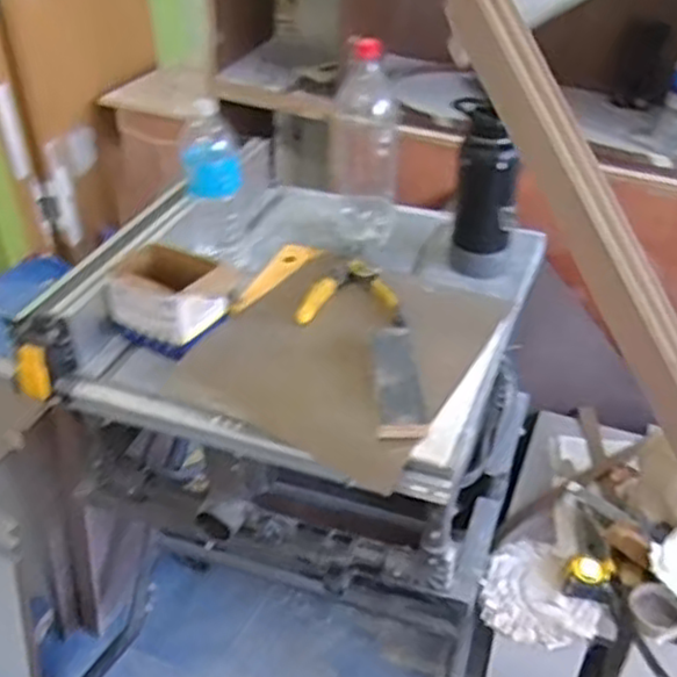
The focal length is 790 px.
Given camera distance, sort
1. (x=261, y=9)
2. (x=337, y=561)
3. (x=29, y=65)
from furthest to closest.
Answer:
1. (x=29, y=65)
2. (x=261, y=9)
3. (x=337, y=561)

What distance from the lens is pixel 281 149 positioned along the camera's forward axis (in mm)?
2080

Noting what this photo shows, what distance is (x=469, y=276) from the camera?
3.881ft

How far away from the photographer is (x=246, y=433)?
93.2cm

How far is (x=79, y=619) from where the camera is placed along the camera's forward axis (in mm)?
1557

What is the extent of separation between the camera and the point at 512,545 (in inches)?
50.58

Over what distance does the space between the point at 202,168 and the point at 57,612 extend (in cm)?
96.5

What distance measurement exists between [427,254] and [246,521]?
19.08 inches

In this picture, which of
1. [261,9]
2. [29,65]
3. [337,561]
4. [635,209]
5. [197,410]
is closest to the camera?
[197,410]

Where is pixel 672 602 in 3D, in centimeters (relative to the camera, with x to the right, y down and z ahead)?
(50.7, 39.9, 118.0)

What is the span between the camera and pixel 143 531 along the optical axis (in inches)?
63.20

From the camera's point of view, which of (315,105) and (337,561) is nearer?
(337,561)

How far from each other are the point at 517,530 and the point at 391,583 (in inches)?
12.65

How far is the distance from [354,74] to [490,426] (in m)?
0.595

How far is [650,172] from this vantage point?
1452mm

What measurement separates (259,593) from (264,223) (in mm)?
786

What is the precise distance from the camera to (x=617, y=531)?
1.235m

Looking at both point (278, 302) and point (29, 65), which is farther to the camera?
point (29, 65)

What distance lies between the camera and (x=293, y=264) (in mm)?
1253

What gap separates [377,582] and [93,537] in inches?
28.64

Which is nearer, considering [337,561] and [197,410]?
[197,410]

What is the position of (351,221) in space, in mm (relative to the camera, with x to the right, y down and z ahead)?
(20, -186, 1262)

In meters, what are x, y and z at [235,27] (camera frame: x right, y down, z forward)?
(-0.209, -0.629, 1.620)
